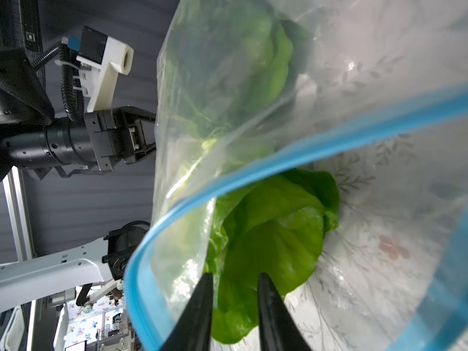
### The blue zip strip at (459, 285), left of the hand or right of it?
right

